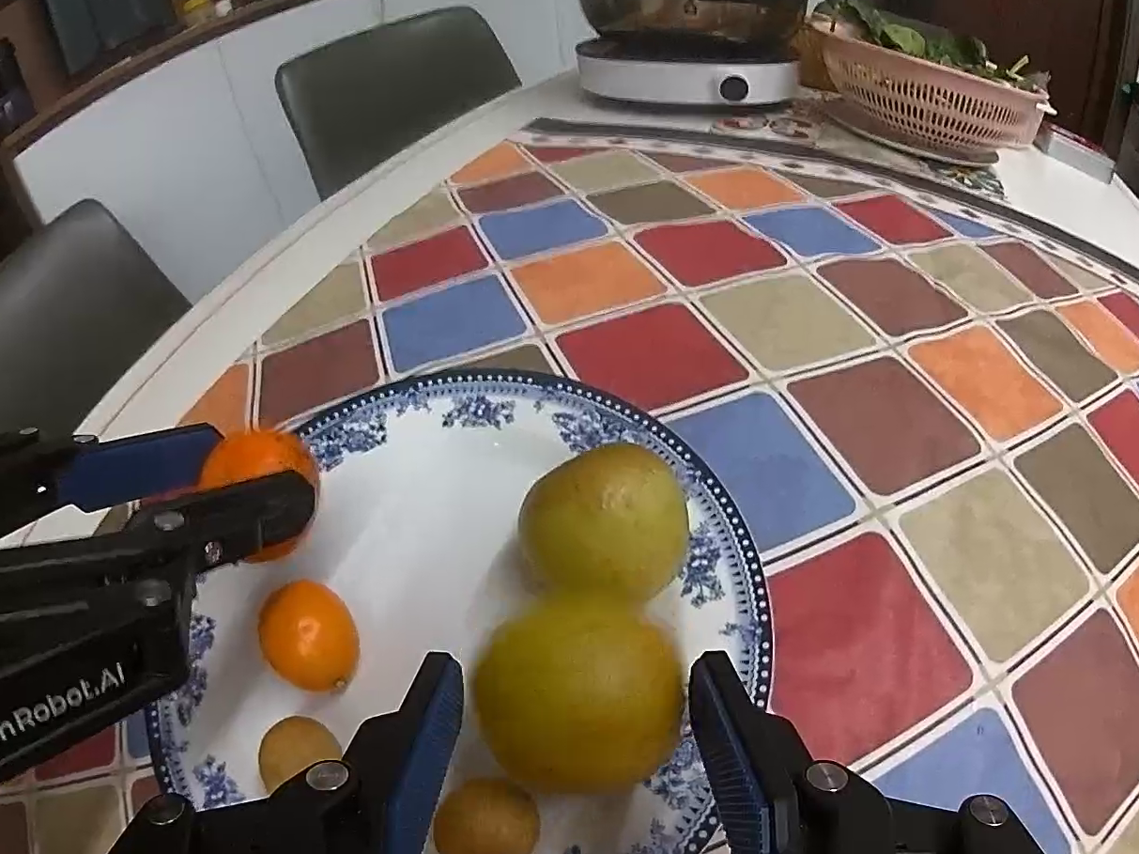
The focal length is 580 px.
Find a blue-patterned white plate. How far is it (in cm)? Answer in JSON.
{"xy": [428, 463], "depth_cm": 21.8}
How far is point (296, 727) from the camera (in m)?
0.143
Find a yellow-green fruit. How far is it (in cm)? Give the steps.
Pixel: (606, 519)
Edges: (523, 504), (689, 531)
Size in pixels = sqrt((689 - 523)^2 + (531 - 504)^2) = 168 px
True size ≈ 4.6 cm
Distance = focal length * true size / size in pixels = 580 * 4.6 / 168 = 15.9 cm
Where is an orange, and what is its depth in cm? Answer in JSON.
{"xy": [309, 637], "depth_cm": 15.6}
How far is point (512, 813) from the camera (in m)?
0.129
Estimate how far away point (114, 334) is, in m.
0.521
